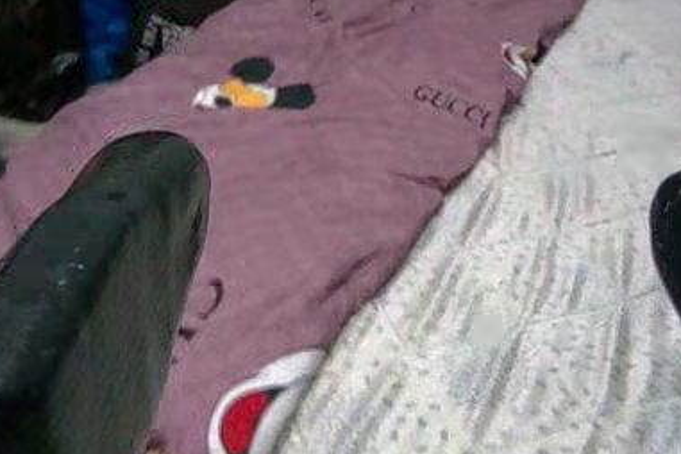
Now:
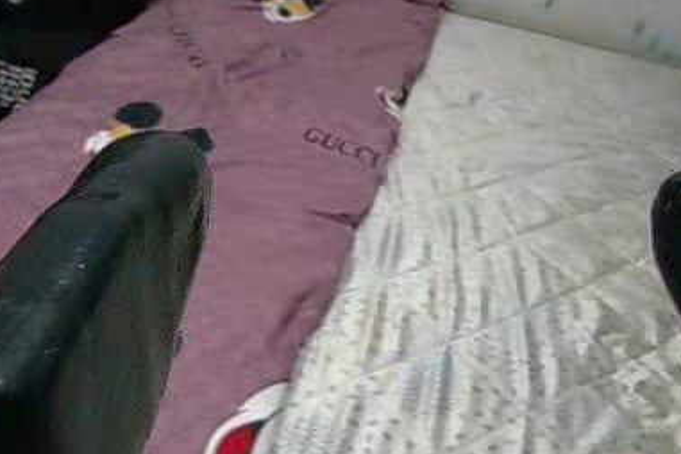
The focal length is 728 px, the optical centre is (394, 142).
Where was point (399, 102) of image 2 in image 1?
[531, 59]
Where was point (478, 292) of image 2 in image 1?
[572, 273]
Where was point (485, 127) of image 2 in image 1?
[631, 89]
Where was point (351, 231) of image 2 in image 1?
[440, 195]
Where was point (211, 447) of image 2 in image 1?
[222, 407]
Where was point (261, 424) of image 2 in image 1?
[280, 390]
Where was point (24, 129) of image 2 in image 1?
[141, 83]
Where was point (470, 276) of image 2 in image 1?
[568, 254]
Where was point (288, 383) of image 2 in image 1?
[325, 351]
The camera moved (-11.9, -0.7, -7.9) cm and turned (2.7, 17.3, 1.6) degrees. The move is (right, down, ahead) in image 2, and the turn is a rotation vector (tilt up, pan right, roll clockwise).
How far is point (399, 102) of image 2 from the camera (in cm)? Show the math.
Same point in image 1: (531, 59)
Lens distortion: small
With the camera's turn undone = (531, 59) rotated by (-2.7, -17.3, -1.6) degrees = (307, 94)
Parallax in x = 307 - 399 = -92 px
Pixels from centre = 307 - 394 = -87 px
Depth = (focal length × move right - pixels from centre × move ahead) / parallax = (728 × (-11.9) - (-87) × (-7.9)) / (-92) = (-8663.2 - 687.3) / (-92) = -9350.5 / (-92) = 101.6 cm
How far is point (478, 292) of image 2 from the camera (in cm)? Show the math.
Same point in image 1: (572, 273)
Lens distortion: small
With the camera's turn undone = (572, 273) rotated by (-2.7, -17.3, -1.6) degrees = (353, 303)
Parallax in x = 353 - 478 = -125 px
Pixels from centre = 353 - 394 = -41 px
Depth = (focal length × move right - pixels from centre × move ahead) / parallax = (728 × (-11.9) - (-41) × (-7.9)) / (-125) = (-8663.2 - 323.9) / (-125) = -8987.1 / (-125) = 71.9 cm
